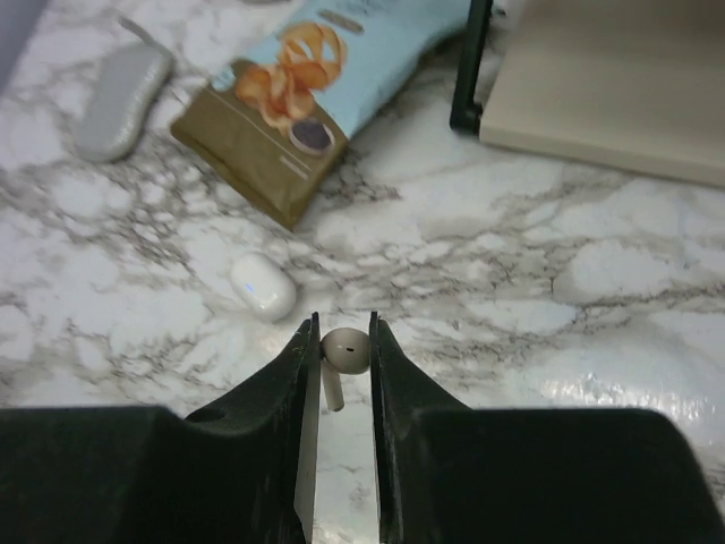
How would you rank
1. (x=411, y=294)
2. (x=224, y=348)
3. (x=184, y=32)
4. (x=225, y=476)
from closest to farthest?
(x=225, y=476) < (x=411, y=294) < (x=224, y=348) < (x=184, y=32)

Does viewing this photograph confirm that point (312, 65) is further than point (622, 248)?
Yes

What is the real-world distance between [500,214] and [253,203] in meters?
0.21

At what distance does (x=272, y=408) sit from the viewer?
0.259 ft

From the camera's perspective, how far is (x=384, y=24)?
377 millimetres

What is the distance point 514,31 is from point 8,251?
1.822 feet

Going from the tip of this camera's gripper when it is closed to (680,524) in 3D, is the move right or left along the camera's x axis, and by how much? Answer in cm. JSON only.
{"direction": "right", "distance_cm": 2.7}

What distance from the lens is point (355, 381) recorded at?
0.34 m

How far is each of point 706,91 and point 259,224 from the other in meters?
0.36

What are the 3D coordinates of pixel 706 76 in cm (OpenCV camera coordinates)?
(24.8, -14.4, 32.0)

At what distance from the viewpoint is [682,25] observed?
1.111ft

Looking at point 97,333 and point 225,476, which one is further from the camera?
point 97,333

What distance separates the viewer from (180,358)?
38.4cm

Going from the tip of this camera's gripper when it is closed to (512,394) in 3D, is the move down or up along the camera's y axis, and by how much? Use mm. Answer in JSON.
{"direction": "down", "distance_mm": 65}

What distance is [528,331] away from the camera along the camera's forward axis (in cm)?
32.1

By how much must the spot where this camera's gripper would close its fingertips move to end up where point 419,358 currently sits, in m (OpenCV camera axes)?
(0.047, 0.044, 0.185)

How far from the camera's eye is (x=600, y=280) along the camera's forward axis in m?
0.32

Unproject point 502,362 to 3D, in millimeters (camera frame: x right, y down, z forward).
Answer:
(98, 63, 319)

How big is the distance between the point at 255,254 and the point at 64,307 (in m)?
0.22

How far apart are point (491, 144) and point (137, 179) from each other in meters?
0.36

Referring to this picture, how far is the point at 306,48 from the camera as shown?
401 mm

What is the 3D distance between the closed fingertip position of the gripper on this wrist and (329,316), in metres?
0.21

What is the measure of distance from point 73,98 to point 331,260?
0.41 metres

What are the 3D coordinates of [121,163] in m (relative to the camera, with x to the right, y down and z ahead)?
(-0.264, -0.120, 0.477)

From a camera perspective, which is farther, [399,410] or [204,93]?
[204,93]

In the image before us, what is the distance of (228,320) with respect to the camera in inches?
15.16

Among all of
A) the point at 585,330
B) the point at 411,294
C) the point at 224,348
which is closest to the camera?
the point at 585,330
